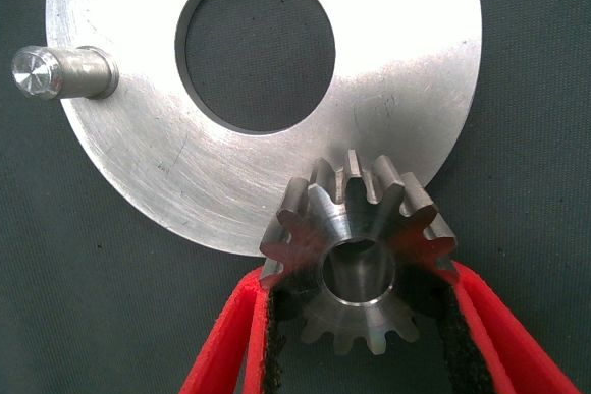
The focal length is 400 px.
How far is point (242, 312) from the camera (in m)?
0.081
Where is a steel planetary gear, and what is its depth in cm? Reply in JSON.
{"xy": [351, 232], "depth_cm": 7.9}
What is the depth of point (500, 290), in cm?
13.8
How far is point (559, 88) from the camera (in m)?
0.119
